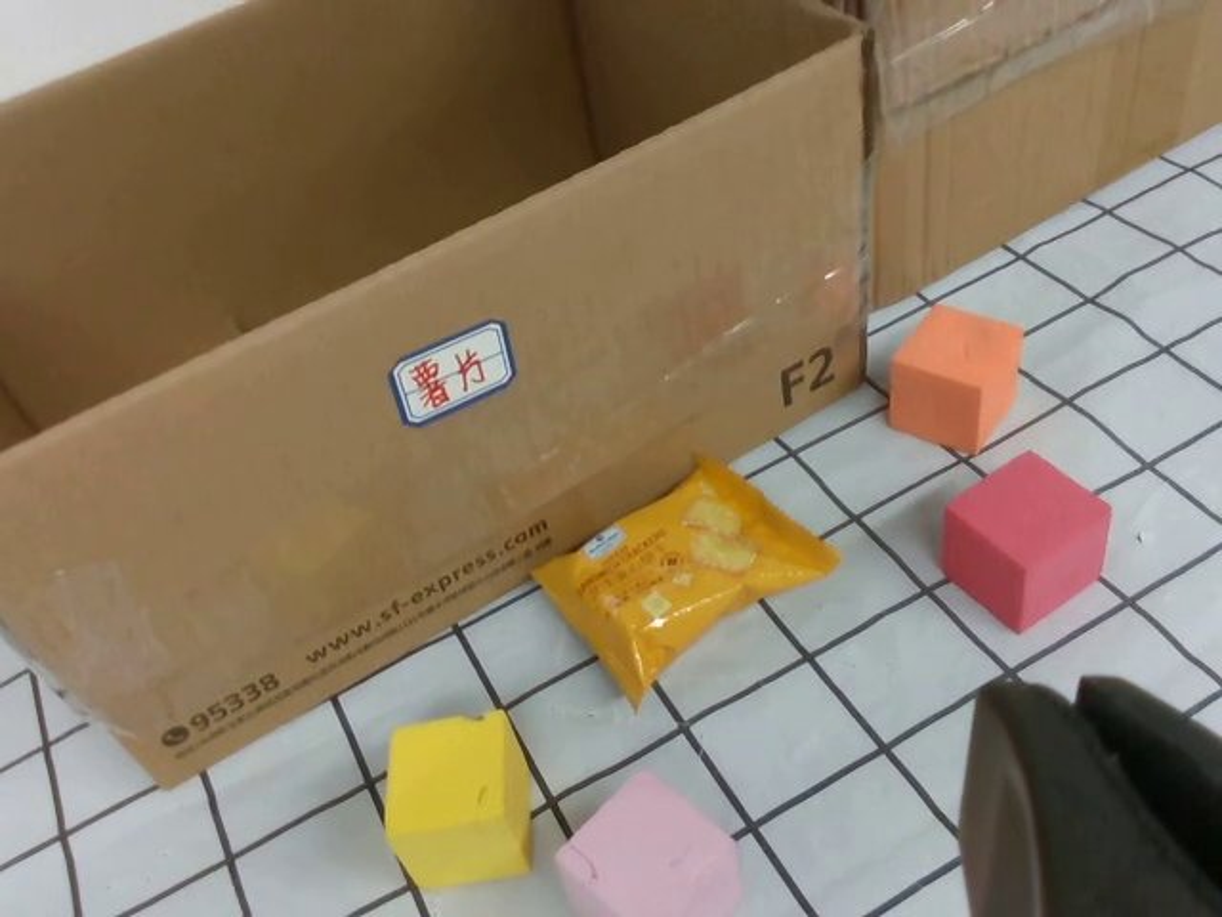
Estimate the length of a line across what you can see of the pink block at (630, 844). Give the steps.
Physical size ≈ 4.5 cm
Edges: (566, 844), (736, 844)
Apparent size = 736 - 566 = 170 px
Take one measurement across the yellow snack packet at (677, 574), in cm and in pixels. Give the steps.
Physical size ≈ 8.0 cm
Edges: (585, 639), (776, 506)
Apparent size = sqrt((776 - 585)^2 + (639 - 506)^2) = 233 px
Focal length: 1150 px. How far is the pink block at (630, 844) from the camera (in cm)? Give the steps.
Distance from the camera = focal length * physical size / apparent size = 1150 * 4.5 / 170 = 30.4 cm
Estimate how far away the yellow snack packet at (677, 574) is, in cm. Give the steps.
Distance from the camera = focal length * physical size / apparent size = 1150 * 8.0 / 233 = 39.5 cm
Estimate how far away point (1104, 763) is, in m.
0.093
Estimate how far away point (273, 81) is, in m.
0.463
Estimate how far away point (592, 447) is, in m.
0.388
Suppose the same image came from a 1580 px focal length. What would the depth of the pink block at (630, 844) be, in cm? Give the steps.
Distance from the camera = focal length * physical size / apparent size = 1580 * 4.5 / 170 = 41.8 cm
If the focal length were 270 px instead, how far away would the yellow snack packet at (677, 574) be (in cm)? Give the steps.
Distance from the camera = focal length * physical size / apparent size = 270 * 8.0 / 233 = 9.3 cm
